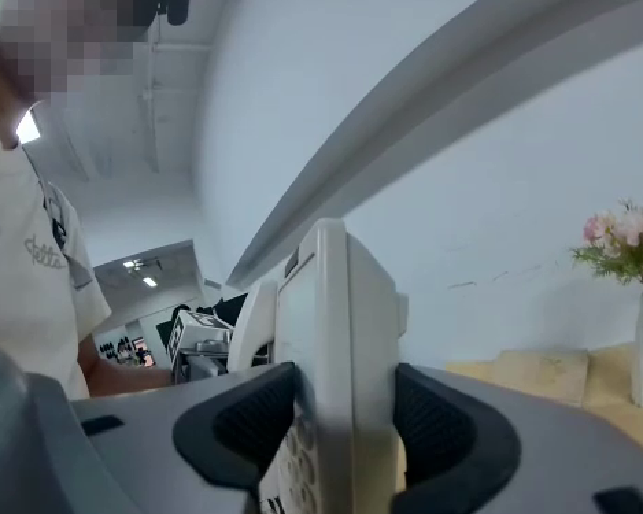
Query: Hey, which is nearer the camera, the spot at pixel <173, 296> or the spot at pixel <320, 247>?
Result: the spot at pixel <320, 247>
Query: how far away is the spot at pixel <461, 298> from the camera in this shot
In millimeters, please.
Result: 488 millimeters
Query: does the camera sit more than 680 millimeters from the spot at pixel <492, 196>
Result: no
Query: Identify the one closer to the camera: the spot at pixel <481, 214> or the spot at pixel <204, 145>.
Result: the spot at pixel <481, 214>
Query: Tell me the distance from the viewpoint to the spot at pixel <302, 252>. In millimeters, please.
Result: 104 millimeters
Query: Can you measure the spot at pixel <320, 247> to the spot at pixel <302, 252> in millimeters?
Result: 19 millimeters
